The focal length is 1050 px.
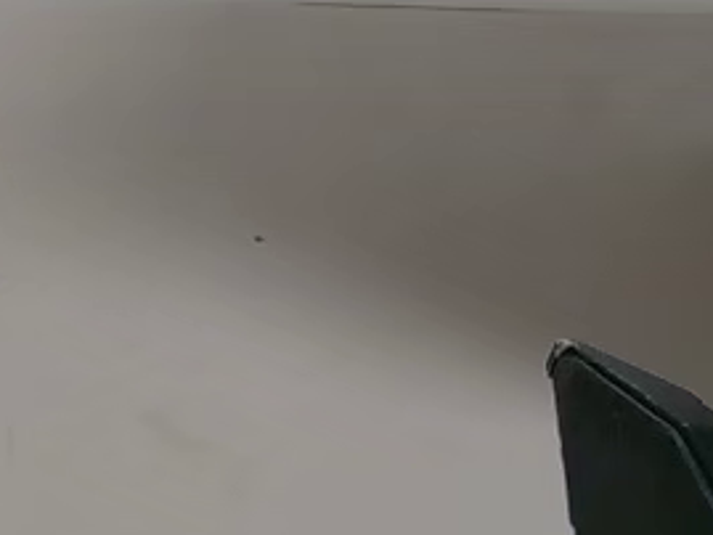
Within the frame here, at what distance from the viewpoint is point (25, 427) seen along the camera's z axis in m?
0.205

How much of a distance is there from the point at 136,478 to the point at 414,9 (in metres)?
0.218

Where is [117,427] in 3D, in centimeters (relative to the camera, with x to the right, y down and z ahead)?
(-4.8, 3.2, 20.5)

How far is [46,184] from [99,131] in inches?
1.22

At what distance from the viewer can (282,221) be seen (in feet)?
0.852

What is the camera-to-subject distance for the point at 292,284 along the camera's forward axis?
240 mm

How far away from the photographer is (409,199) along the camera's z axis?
26.7 centimetres

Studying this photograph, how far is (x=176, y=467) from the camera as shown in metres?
0.197

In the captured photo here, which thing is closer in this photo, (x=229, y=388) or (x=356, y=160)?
(x=229, y=388)

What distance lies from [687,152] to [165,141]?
13.9cm

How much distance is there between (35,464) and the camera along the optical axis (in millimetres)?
197

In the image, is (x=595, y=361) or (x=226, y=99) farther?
(x=226, y=99)

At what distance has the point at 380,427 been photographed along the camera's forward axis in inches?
8.03

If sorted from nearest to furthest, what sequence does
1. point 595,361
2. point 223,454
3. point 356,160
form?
point 595,361, point 223,454, point 356,160

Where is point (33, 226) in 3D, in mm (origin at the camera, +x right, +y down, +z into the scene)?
(-84, -11, 263)

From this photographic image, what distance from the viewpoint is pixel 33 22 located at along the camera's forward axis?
37.0cm

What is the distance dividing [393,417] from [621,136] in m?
0.123

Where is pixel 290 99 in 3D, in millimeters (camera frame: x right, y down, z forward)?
(-20, -50, 312)

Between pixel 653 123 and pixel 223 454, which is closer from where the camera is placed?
pixel 223 454

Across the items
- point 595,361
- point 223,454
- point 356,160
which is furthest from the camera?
point 356,160

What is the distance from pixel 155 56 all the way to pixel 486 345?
0.174 meters

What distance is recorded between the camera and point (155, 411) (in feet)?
0.683
